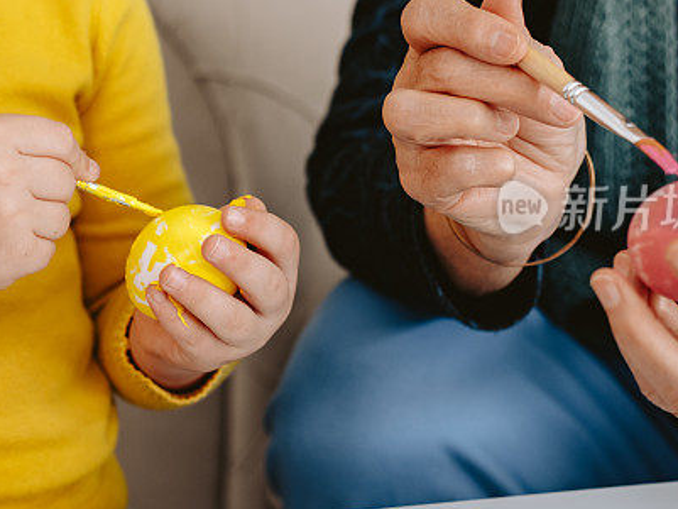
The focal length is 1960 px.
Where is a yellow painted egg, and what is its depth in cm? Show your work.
Pixel: (174, 249)
Opposite edges: (125, 284), (218, 220)
Apparent span = sqrt((218 - 125)^2 + (284 - 220)^2) = 113 px
Real span: about 4.6 cm
Distance from the camera = focal length * real span / apparent span = 1960 * 4.6 / 113 = 79.8 cm
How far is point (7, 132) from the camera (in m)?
0.762
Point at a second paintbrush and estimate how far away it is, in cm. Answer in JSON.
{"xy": [533, 56], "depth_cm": 75.6}
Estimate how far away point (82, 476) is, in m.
0.900
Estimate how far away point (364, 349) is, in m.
0.966
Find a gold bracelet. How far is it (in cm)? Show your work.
Pixel: (545, 259)
Opposite edges: (474, 254), (594, 207)
Apparent span = sqrt((594 - 474)^2 + (254 - 207)^2) = 129 px
Real span: about 5.8 cm
Distance from the camera = focal length * real span / apparent span = 1960 * 5.8 / 129 = 88.1 cm
